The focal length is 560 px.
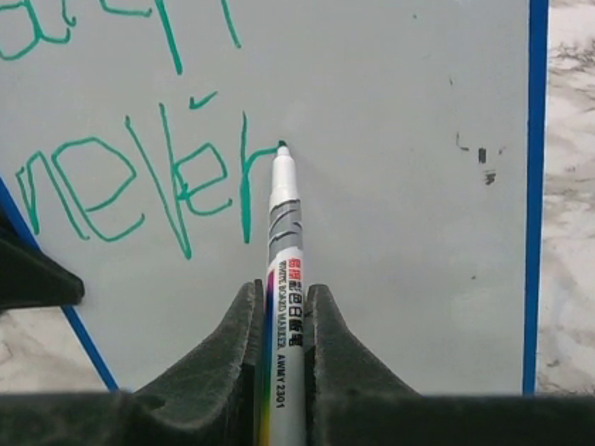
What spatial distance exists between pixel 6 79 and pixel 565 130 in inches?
14.35

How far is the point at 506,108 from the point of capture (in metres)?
0.19

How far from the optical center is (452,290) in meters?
0.23

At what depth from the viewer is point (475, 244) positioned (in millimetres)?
220

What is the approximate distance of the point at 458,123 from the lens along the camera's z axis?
192 mm

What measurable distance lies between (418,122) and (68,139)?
128 mm

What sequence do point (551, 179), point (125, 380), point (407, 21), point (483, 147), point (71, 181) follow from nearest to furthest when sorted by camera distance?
1. point (407, 21)
2. point (483, 147)
3. point (71, 181)
4. point (125, 380)
5. point (551, 179)

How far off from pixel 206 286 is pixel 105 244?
0.05 m

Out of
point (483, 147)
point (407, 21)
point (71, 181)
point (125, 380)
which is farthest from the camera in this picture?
point (125, 380)

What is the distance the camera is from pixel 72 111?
201 millimetres

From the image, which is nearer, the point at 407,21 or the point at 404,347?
the point at 407,21

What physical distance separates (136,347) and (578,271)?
0.27 metres

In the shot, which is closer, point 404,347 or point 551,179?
point 404,347

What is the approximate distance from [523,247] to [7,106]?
20.2 centimetres

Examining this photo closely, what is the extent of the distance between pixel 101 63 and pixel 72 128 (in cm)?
2.9

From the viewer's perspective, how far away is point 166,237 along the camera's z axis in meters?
0.23

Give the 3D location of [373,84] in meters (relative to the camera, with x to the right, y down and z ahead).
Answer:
(0.026, -0.047, 0.187)

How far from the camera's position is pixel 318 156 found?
0.20m

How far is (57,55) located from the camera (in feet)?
0.62

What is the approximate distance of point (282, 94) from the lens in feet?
0.63

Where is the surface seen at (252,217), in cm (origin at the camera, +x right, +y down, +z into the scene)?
(-1.8, -0.2, 22.3)

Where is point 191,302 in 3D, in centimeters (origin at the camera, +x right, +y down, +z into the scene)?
(-4.7, 3.5, 24.9)
